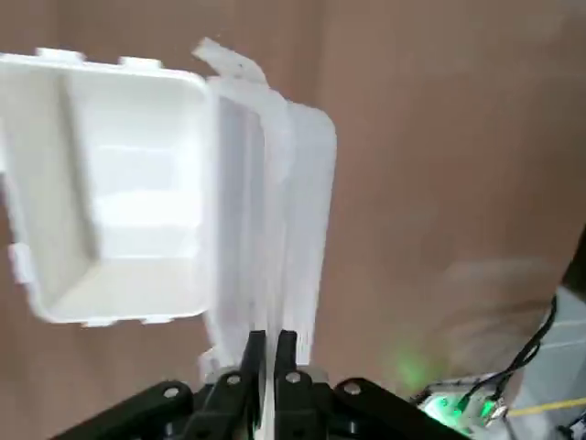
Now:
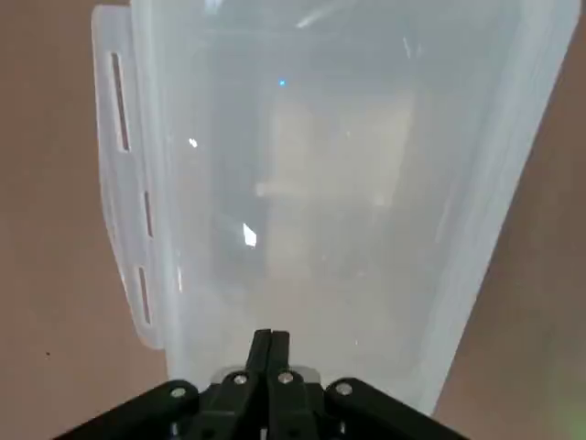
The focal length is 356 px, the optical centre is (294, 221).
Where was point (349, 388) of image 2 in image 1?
on the gripper
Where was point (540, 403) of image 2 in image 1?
[342, 333]
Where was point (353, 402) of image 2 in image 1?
on the gripper
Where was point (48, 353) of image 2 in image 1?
out of view
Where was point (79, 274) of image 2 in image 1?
out of view
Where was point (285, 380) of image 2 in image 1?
on the gripper
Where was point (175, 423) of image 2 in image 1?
on the gripper
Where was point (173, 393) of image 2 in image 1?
on the gripper
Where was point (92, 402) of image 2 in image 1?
out of view
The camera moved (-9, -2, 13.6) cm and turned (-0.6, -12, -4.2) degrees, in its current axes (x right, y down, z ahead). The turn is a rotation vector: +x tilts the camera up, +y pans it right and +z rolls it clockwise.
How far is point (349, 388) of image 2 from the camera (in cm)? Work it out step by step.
In image 1: it moves with the camera, so can't triangulate
Depth ≈ 10.0 cm
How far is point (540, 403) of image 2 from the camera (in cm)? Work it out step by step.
In image 1: (342, 333)
Lens distortion: small
Corrected for the turn = (342, 333) rotated by (0.6, 12, 4.2) degrees = (412, 341)
Shift in x = 412 − 540 = -128 px
Pixels from centre = 412 − 294 = 118 px
Depth = (focal length × move right − pixels from centre × move ahead) ÷ shift = (356 × (-9) − 118 × 13.6) ÷ (-128) = (-3204 − 1604.8) ÷ (-128) = -4808.8 ÷ (-128) = 37.6 cm
